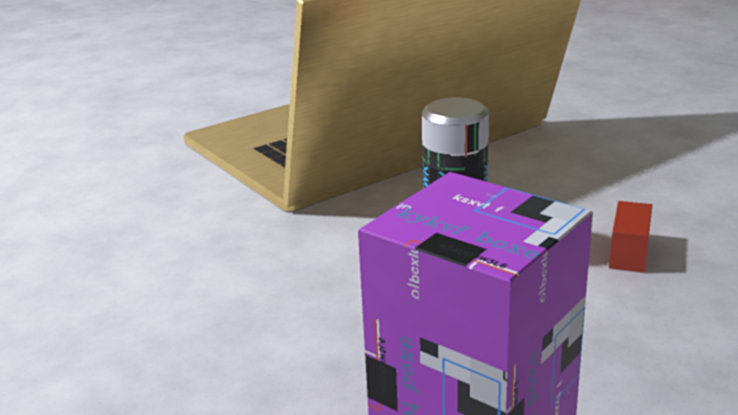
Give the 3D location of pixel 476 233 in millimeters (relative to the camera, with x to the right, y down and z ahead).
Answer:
(46, 11, 378)

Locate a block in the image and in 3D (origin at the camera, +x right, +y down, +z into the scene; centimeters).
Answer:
(630, 236), at (21.0, 2.4, 71.4)

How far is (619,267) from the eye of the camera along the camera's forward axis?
0.729 metres

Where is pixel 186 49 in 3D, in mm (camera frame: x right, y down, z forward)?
(-277, -240, 1353)

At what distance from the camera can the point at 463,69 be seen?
0.876 metres

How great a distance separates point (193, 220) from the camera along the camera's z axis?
2.771 feet

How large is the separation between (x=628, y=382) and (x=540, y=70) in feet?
1.451

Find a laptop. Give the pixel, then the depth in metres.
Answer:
[392, 76], 0.821 metres

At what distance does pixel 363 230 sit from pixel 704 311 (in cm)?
39.1

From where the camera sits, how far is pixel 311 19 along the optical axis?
28.46 inches

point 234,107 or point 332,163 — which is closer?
point 332,163

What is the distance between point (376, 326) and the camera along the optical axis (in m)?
0.405

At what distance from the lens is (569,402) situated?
1.416 feet

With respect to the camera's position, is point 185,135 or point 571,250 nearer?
point 571,250

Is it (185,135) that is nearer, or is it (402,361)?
(402,361)

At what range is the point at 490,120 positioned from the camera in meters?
0.954

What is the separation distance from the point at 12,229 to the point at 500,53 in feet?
1.654

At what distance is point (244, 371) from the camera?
24.86 inches

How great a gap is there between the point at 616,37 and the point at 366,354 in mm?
1015
